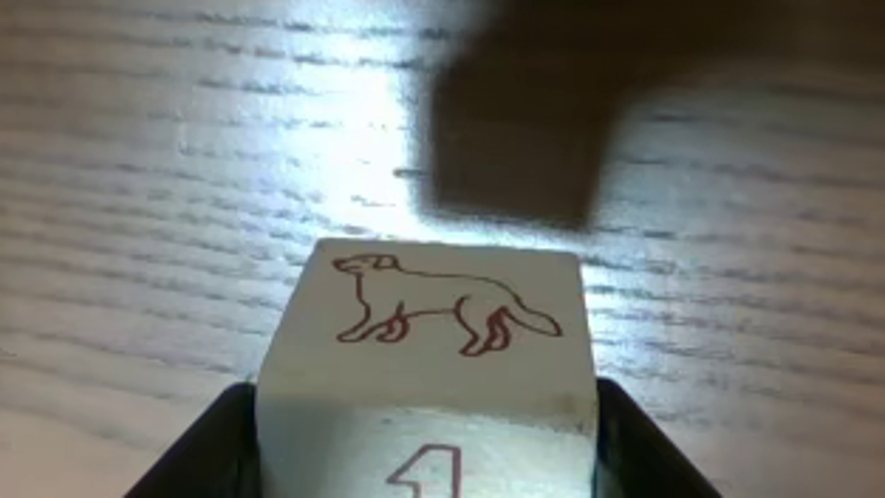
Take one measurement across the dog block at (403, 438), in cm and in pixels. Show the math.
Physical span ≈ 3.1 cm
Opposite edges: (260, 435), (593, 444)
Apparent span = √((593 - 260)² + (444 - 435)²) = 333 px
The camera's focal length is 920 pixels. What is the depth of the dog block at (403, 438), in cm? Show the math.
Distance = focal length × physical span / apparent span = 920 × 3.1 / 333 = 8.6 cm
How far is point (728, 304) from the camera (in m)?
0.124
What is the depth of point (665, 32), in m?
0.110
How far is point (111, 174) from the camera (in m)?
0.139
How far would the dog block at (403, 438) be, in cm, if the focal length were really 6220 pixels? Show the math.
Distance = focal length × physical span / apparent span = 6220 × 3.1 / 333 = 57.9 cm
